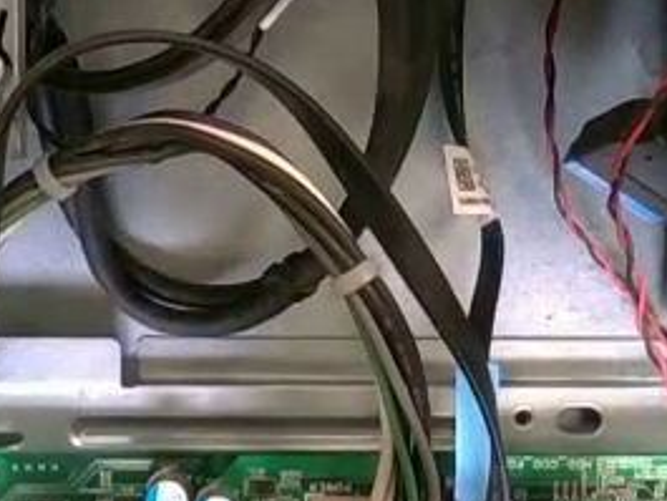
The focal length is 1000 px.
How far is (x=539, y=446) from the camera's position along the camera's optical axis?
200 millimetres

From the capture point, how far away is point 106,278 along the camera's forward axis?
193 mm

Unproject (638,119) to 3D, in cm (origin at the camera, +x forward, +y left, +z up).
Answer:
(15.5, -4.4, 1.9)

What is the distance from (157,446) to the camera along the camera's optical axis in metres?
0.19

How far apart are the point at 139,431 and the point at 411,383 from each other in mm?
74

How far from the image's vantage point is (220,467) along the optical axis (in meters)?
0.19

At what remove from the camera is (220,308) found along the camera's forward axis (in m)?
0.19

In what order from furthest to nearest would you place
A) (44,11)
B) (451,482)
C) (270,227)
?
(270,227) > (451,482) > (44,11)

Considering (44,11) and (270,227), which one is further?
(270,227)

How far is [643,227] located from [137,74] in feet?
0.34

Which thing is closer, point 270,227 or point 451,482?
point 451,482

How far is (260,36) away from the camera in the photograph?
0.606ft

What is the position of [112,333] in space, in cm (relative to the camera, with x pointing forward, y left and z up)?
(19.5, 4.4, -1.7)

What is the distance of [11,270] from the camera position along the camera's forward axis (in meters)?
0.20

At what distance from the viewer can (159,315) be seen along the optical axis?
192 mm

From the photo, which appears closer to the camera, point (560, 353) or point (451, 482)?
point (451, 482)

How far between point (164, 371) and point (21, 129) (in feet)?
0.23

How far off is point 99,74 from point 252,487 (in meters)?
0.08

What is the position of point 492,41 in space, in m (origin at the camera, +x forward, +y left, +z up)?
(0.205, -0.030, 0.040)

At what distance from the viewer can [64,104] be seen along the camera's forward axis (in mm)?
181

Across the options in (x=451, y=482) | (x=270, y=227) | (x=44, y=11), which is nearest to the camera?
(x=44, y=11)

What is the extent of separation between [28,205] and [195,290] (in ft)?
0.16

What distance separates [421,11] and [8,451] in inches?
4.31
